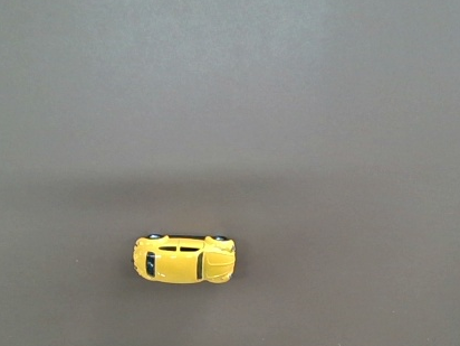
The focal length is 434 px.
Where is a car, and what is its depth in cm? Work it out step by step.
Position in the image: (184, 260)
Opposite edges: (132, 257), (234, 262)
Size in pixels = √((234 − 132)² + (262 − 257)²) = 102 px
Real size ≈ 10.3 cm
Distance = focal length × real size / size in pixels = 434 × 10.3 / 102 = 43.8 cm
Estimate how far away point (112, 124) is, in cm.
42.5
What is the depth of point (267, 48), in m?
0.413
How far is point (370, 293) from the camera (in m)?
0.486
